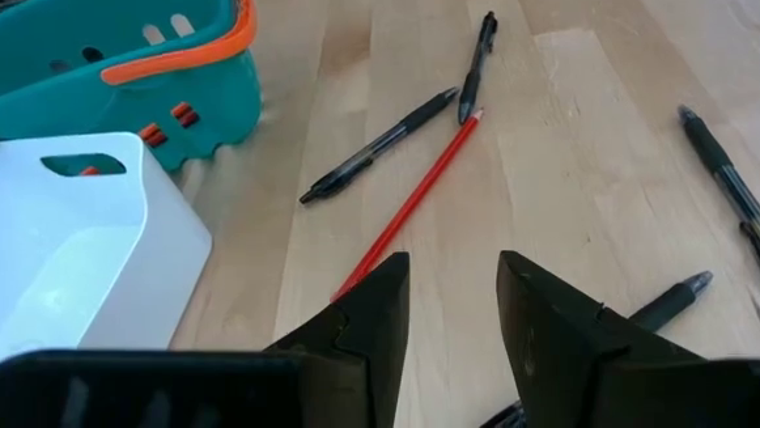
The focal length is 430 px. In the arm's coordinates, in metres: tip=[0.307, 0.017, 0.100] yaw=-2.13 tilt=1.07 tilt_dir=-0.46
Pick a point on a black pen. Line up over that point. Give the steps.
Black pen: at (489, 22)
Where the gripper would land: (486, 396)
Offset right in the image ~ 0.036 m
Offset up in the image ~ 0.293 m
Image right, in the arm's axes = (cos(yaw), sin(yaw)) = (cos(-2.13), sin(-2.13)) = (-0.531, -0.848)
Image up, in the arm's axes = (-sin(yaw), cos(yaw)) = (0.848, -0.531)
Move = offset right * image right + offset up * image up = 0.036 * (-0.531, -0.848) + 0.293 * (0.848, -0.531) = (0.229, -0.186) m
Goal = tip + move = (0.307, 0.017) + (0.229, -0.186) = (0.536, -0.169) m
Length of the move = sqrt(0.229**2 + (-0.186)**2) = 0.295 m
Lined up before the move (within 0.02 m)? 0.295 >= 0.02, so no
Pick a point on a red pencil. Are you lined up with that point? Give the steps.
Red pencil: at (385, 236)
Where the gripper would land: (486, 396)
Offset right in the image ~ -0.050 m
Offset up in the image ~ 0.091 m
Image right, in the arm's axes = (cos(yaw), sin(yaw)) = (cos(-2.13), sin(-2.13)) = (-0.531, -0.848)
Image up, in the arm's axes = (-sin(yaw), cos(yaw)) = (0.848, -0.531)
Move = offset right * image right + offset up * image up = -0.050 * (-0.531, -0.848) + 0.091 * (0.848, -0.531) = (0.104, -0.006) m
Goal = tip + move = (0.307, 0.017) + (0.104, -0.006) = (0.411, 0.011) m
Length of the move = sqrt(0.104**2 + (-0.006)**2) = 0.104 m
Lined up (within 0.02 m)? 0.104 >= 0.02, so no
